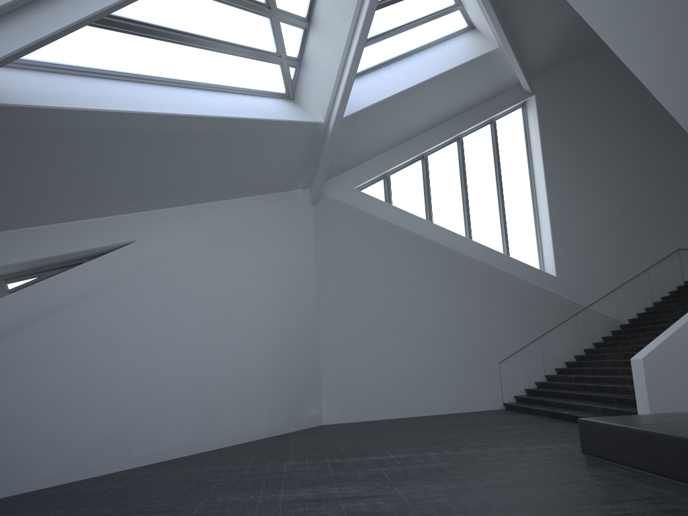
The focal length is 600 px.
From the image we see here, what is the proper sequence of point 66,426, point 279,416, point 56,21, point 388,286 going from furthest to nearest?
point 388,286
point 279,416
point 66,426
point 56,21

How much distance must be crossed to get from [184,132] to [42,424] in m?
4.96

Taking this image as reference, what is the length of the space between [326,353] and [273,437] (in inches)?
116

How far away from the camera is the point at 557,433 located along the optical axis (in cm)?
1078

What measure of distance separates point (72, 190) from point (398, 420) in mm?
9355

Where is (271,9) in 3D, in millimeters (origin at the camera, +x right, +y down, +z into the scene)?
(-1394, -4761, 11397)

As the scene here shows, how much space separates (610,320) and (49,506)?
16.4 metres

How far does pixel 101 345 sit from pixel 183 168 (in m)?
3.40

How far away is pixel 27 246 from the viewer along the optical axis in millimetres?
8387

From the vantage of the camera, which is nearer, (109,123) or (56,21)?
(56,21)

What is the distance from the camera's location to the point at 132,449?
9.28 meters

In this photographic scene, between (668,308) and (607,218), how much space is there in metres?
3.49

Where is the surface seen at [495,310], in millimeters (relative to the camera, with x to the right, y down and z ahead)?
(4305, 1480, 16930)

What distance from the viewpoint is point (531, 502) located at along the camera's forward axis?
5767 mm

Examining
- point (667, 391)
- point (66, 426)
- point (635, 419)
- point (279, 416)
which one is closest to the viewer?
point (635, 419)

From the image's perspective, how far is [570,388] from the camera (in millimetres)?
14821

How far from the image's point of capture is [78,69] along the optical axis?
8798 millimetres

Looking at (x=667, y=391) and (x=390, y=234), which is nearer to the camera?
(x=667, y=391)

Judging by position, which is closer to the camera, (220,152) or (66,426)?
(66,426)

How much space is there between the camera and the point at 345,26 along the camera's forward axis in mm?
12198

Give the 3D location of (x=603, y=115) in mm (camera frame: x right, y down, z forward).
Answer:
(8652, -4757, 19852)

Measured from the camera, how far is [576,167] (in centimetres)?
1899

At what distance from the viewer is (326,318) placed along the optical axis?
1510 cm
